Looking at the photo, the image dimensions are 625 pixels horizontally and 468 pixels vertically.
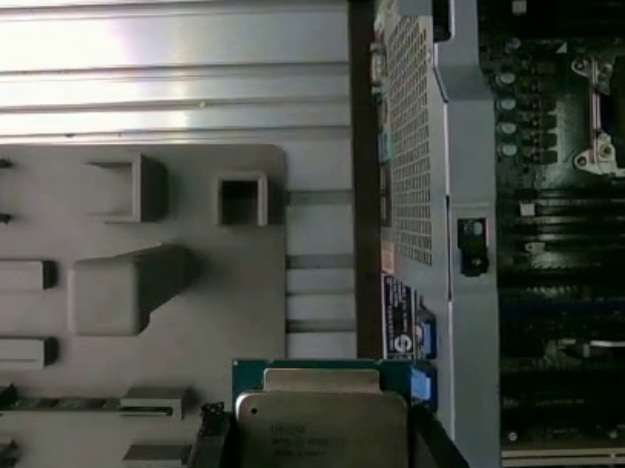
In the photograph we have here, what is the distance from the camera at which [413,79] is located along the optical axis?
25.9 centimetres

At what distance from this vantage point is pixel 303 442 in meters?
0.150

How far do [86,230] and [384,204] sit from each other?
18.0cm

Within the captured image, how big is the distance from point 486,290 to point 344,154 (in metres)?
0.183

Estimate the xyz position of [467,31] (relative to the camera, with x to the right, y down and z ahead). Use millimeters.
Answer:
(56, -74, 222)

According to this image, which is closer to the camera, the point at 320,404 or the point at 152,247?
the point at 320,404

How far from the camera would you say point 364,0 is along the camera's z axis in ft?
1.155

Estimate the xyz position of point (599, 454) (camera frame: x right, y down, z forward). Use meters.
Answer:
(0.166, 0.128, 0.360)

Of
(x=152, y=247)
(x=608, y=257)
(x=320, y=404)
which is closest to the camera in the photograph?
(x=320, y=404)

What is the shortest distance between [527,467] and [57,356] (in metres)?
0.291

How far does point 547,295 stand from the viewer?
36.3 centimetres

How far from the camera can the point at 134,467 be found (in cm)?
35.4

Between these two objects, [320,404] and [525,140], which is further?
[525,140]

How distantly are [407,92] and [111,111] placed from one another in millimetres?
194

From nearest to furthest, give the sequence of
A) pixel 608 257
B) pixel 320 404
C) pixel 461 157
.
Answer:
pixel 320 404, pixel 461 157, pixel 608 257

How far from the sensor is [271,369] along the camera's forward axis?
0.153 m

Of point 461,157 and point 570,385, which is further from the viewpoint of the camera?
point 570,385

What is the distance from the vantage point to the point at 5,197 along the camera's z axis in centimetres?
36.3

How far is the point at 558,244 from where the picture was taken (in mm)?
361

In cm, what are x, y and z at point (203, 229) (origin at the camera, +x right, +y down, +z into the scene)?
(-6.7, -0.3, 36.9)

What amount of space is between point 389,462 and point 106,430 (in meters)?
0.272

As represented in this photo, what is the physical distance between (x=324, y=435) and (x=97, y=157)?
27.0cm

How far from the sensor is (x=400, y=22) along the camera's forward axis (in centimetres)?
28.5
